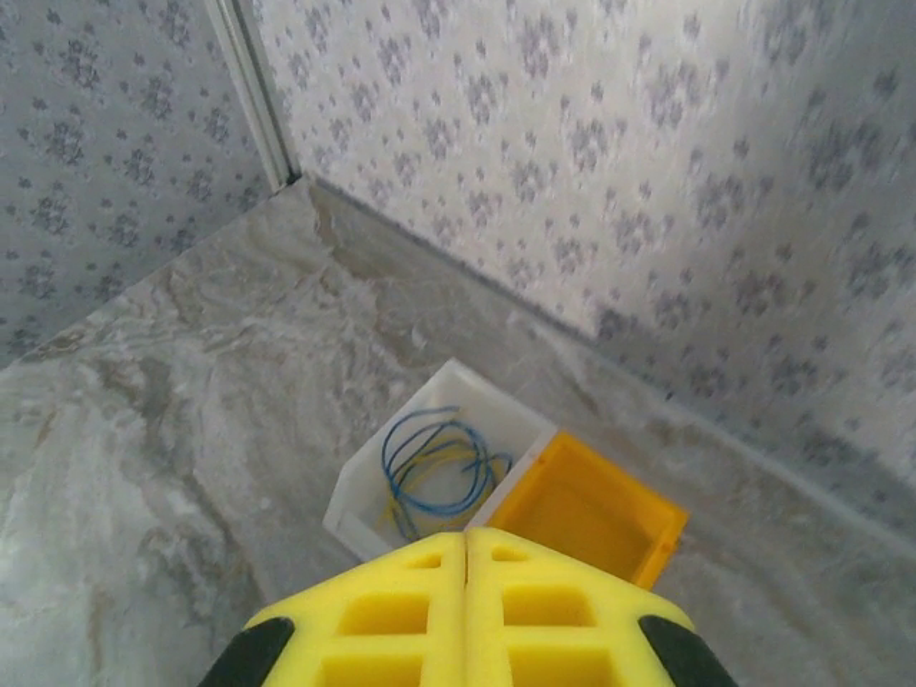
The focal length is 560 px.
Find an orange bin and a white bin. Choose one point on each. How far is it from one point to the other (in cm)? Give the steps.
Orange bin: at (590, 513), depth ≈ 50.7 cm
White bin: at (375, 494), depth ≈ 50.3 cm
Offset across the image ≈ 19.5 cm
Depth offset = 50.7 - 50.3 = 0.4 cm
Straight-line distance = √(offset across the image² + depth offset²) = √(19.5² + 0.4²) = 19.5 cm
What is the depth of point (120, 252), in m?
0.73
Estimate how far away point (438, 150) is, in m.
0.60
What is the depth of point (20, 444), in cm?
57.5
